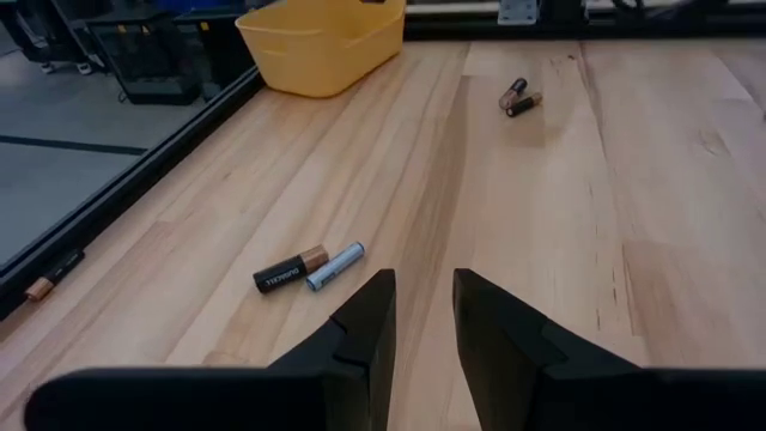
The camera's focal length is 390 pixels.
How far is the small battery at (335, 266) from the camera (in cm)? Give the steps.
Physical span ≈ 4.3 cm
Edge pixels: (309, 286), (362, 247)
Span in pixels = √((362 - 309)² + (286 - 247)²) = 66 px
Depth = focal length · physical span / span in pixels = 390 · 4.3 / 66 = 25.4 cm
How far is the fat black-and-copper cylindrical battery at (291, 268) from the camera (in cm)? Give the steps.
Physical span ≈ 4.8 cm
Edge pixels: (256, 285), (326, 253)
Span in pixels = √((326 - 256)² + (285 - 253)²) = 77 px
Depth = focal length · physical span / span in pixels = 390 · 4.8 / 77 = 24.3 cm
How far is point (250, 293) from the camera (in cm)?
25.0
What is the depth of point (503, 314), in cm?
7.6
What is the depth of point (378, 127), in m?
0.390
